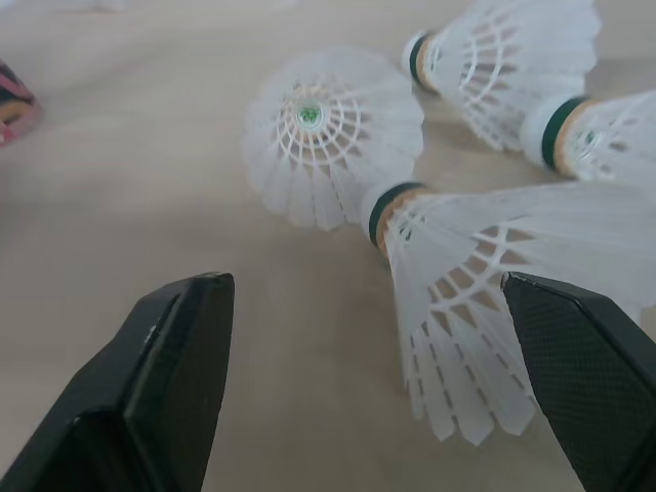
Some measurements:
camera depth of the surface at (489, 291) = 109 mm
camera depth of the surface at (182, 373) = 64 mm
camera depth of the surface at (190, 330) = 68 mm
camera depth of the surface at (598, 315) = 67 mm
camera depth of the surface at (537, 361) = 84 mm
camera depth of the surface at (508, 275) = 101 mm
